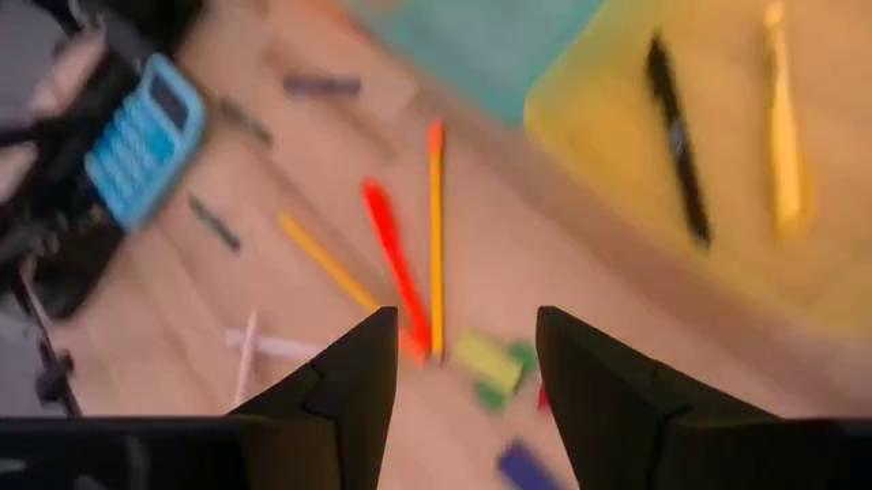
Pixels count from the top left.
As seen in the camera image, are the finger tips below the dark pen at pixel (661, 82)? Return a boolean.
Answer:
True
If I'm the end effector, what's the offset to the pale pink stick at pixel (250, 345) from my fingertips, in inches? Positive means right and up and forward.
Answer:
-7, -6, +9
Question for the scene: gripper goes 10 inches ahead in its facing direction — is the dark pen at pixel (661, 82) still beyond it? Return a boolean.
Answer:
False
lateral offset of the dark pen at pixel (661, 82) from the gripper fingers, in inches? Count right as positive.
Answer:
+5
